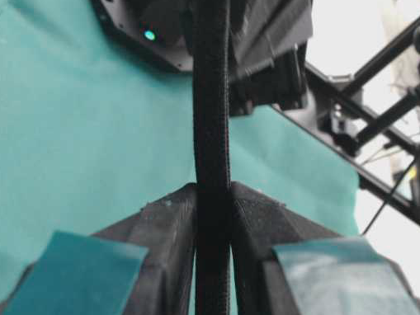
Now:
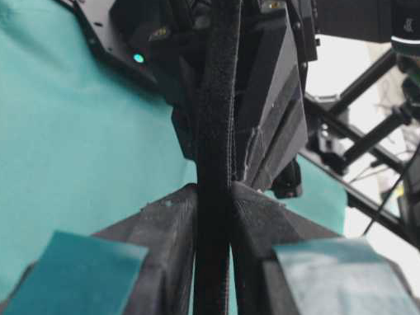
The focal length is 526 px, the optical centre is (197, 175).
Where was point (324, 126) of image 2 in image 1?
[337, 106]
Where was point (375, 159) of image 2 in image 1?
[388, 141]
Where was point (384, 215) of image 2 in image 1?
[397, 198]
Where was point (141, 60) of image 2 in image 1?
[152, 37]
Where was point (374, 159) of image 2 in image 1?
[387, 141]
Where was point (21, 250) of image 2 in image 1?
[30, 229]
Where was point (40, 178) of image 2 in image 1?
[49, 157]
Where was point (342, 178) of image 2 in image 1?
[354, 160]
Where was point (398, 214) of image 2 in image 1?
[410, 197]
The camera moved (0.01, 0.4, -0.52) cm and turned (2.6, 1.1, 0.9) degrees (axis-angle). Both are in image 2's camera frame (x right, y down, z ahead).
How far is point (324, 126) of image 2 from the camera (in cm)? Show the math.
In image 1: (337, 106)
Lens distortion: small
With the camera's turn undone = (337, 106) rotated by (-2.6, -1.1, -0.9) degrees = (325, 128)
Disparity in y = 128 - 126 = 2 px, too small to triangulate
Depth ≈ 84.0 cm
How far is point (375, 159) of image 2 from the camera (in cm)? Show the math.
In image 1: (388, 141)
Lens distortion: small
With the camera's turn undone = (388, 141) rotated by (-2.6, -1.1, -0.9) degrees = (376, 162)
Disparity in y = 162 - 159 = 3 px, too small to triangulate
Depth ≈ 87.5 cm
